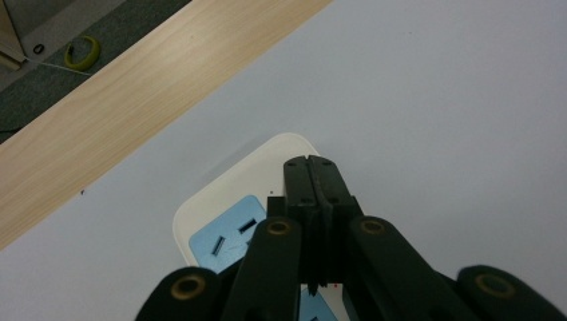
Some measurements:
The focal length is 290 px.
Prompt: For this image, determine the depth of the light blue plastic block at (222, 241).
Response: I'd say 4.6 inches.

